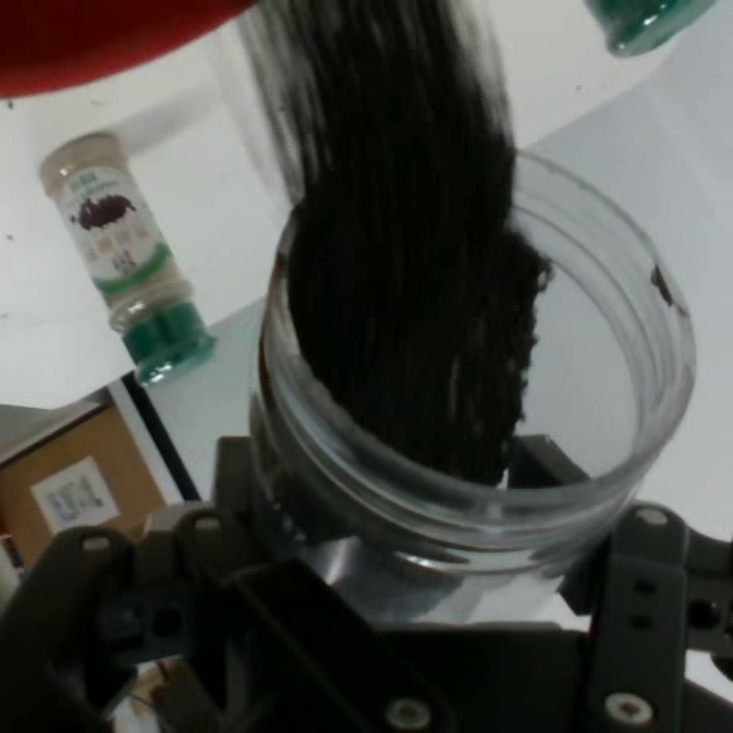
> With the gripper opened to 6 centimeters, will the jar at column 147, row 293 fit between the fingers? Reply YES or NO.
YES
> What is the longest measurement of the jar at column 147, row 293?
10.5 centimeters
